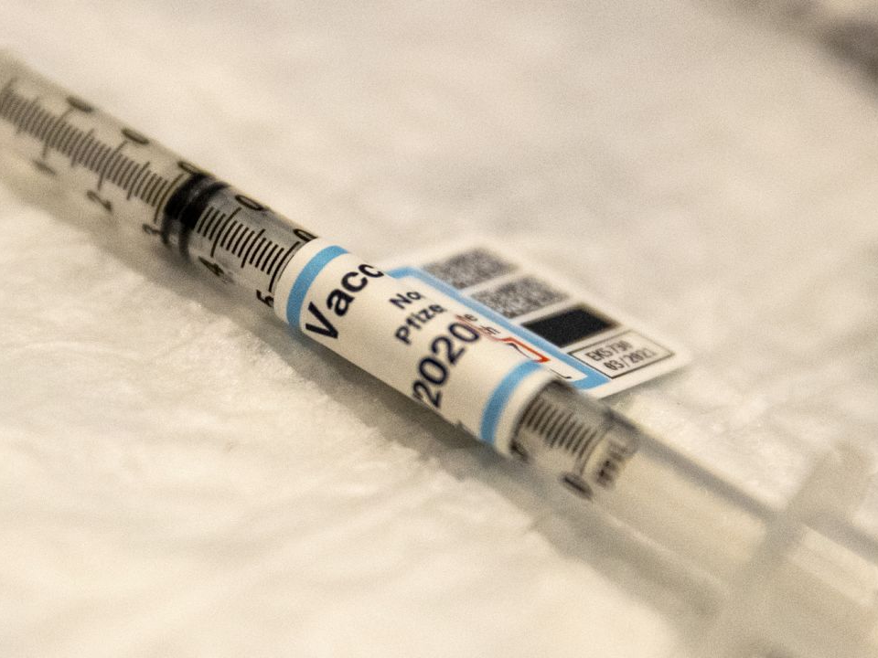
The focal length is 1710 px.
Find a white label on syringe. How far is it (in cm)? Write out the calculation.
Location: (542, 317)
Endpoints: (409, 257), (670, 371)
Size in the image = √((670 - 409)² + (371 - 257)²) = 285 px
True size ≈ 2.3 cm
Distance from the camera = focal length × true size / size in the image = 1710 × 2.3 / 285 = 13.8 cm
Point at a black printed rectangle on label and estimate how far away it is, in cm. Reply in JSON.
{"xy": [570, 325], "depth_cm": 13.5}
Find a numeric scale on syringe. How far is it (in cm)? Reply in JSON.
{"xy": [149, 185], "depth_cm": 13.5}
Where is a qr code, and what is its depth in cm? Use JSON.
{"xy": [519, 296], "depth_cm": 13.8}
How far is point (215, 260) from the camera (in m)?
0.132
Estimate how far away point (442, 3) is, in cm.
17.9
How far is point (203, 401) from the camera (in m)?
0.125
